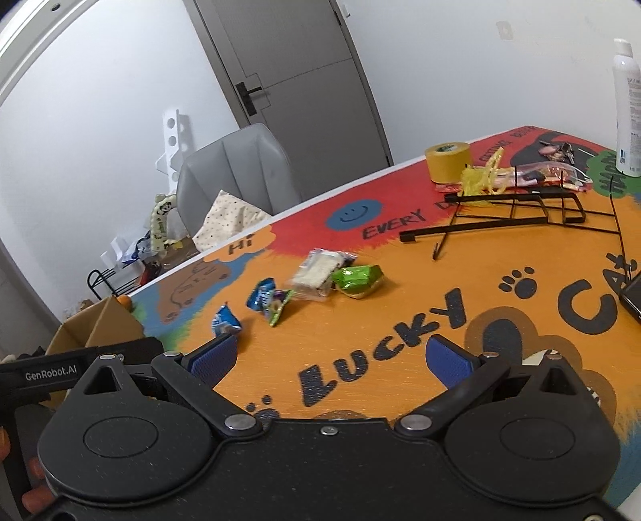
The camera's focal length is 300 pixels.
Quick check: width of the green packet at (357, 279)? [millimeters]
I'd estimate 35 mm.
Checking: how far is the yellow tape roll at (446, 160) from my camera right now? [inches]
Maybe 17 in.
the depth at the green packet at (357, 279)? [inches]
12 in from the camera.
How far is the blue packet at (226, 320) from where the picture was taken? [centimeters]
Close to 34 cm.
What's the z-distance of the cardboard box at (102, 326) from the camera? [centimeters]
That's 30 cm.
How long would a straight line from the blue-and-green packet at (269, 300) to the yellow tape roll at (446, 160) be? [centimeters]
Roughly 34 cm in a straight line.
